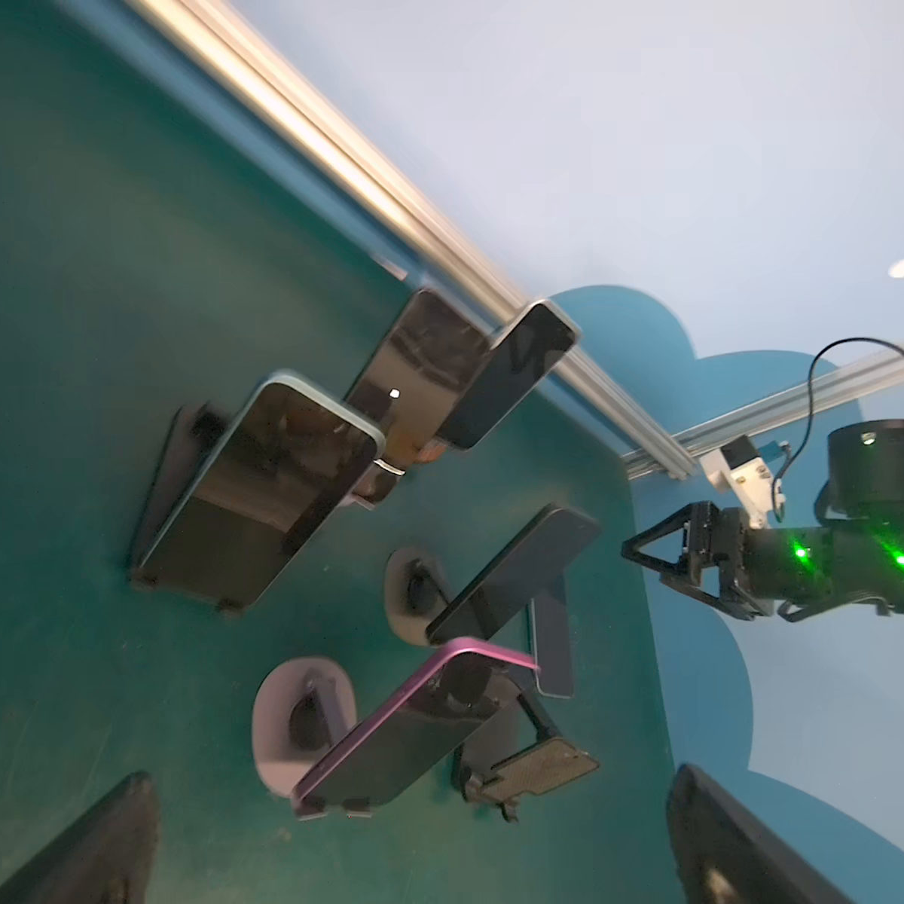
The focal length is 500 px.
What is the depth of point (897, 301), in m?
0.62
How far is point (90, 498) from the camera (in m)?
0.30
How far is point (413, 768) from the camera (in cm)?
29.6
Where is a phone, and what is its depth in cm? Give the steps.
Pixel: (296, 450)
Edges: (205, 459), (309, 538)
Span in the image = sqrt((309 - 205)^2 + (538 - 459)^2) = 131 px
Physical span: about 7.2 cm
Depth = focal length * physical span / span in the image = 500 * 7.2 / 131 = 27.5 cm
